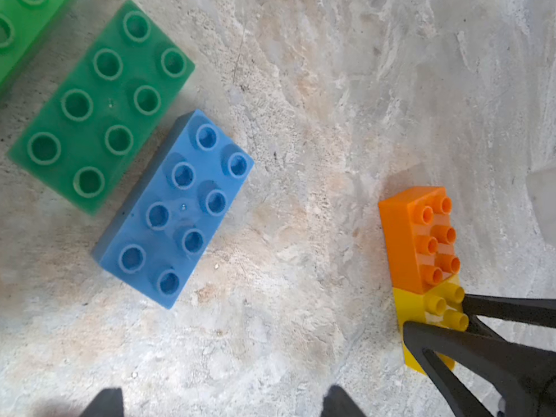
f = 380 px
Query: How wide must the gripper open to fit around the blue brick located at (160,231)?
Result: About 0.033 m
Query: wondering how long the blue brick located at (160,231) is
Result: About 0.060 m
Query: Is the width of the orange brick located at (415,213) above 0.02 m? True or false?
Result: True
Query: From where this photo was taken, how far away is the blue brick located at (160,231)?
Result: About 0.130 m
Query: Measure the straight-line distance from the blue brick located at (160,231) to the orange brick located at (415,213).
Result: About 0.139 m
